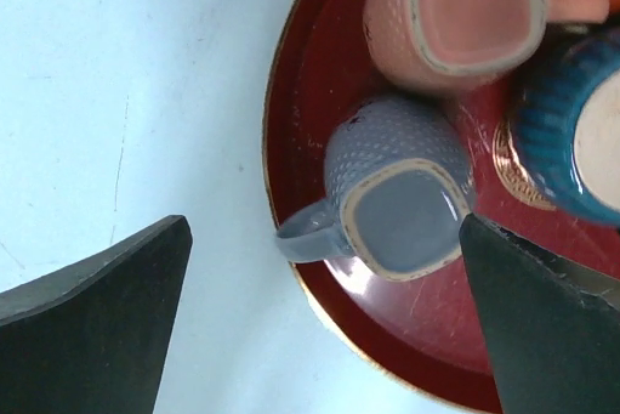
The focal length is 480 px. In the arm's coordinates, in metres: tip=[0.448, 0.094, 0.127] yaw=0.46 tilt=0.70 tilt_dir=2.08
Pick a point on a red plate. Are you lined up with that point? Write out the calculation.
Red plate: pixel (415, 325)
Going straight down, the gripper lands at: (330, 195)
Offset right in the image ≈ 0.043 m
Offset up in the image ≈ -0.093 m
Image right, in the arm's axes = (cos(yaw), sin(yaw)) = (cos(0.46), sin(0.46)) = (0.896, 0.444)
Image up, in the arm's axes = (-sin(yaw), cos(yaw)) = (-0.444, 0.896)
Move = offset right · image right + offset up · image up = 0.043 · (0.896, 0.444) + (-0.093) · (-0.444, 0.896) = (0.080, -0.064) m
New position = tip + move = (0.448, 0.094) + (0.080, -0.064) = (0.528, 0.030) m
Length of the move = √(0.080² + (-0.064)²) = 0.102 m
Lined up (within 0.02 m)? 0.102 ≥ 0.02, so no
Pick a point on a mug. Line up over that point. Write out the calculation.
Mug: pixel (397, 203)
Going straight down, the gripper lands at: (330, 195)
Offset right in the image ≈ 0.025 m
Offset up in the image ≈ 0.000 m
Image right, in the arm's axes = (cos(yaw), sin(yaw)) = (cos(0.46), sin(0.46)) = (0.896, 0.444)
Image up, in the arm's axes = (-sin(yaw), cos(yaw)) = (-0.444, 0.896)
Move = offset right · image right + offset up · image up = 0.025 · (0.896, 0.444) + 0.000 · (-0.444, 0.896) = (0.022, 0.011) m
New position = tip + move = (0.448, 0.094) + (0.022, 0.011) = (0.470, 0.105) m
Length of the move = √(0.022² + 0.011²) = 0.025 m
Lined up before the move (within 0.02 m)? 0.025 ≥ 0.02, so no
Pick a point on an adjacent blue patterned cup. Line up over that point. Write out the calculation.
Adjacent blue patterned cup: pixel (612, 115)
Going straight down, the gripper lands at: (330, 195)
Offset right in the image ≈ 0.106 m
Offset up in the image ≈ 0.030 m
Image right, in the arm's axes = (cos(yaw), sin(yaw)) = (cos(0.46), sin(0.46)) = (0.896, 0.444)
Image up, in the arm's axes = (-sin(yaw), cos(yaw)) = (-0.444, 0.896)
Move = offset right · image right + offset up · image up = 0.106 · (0.896, 0.444) + 0.030 · (-0.444, 0.896) = (0.082, 0.074) m
New position = tip + move = (0.448, 0.094) + (0.082, 0.074) = (0.530, 0.168) m
Length of the move = √(0.082² + 0.074²) = 0.110 m
Lined up before the move (within 0.02 m)? 0.110 ≥ 0.02, so no
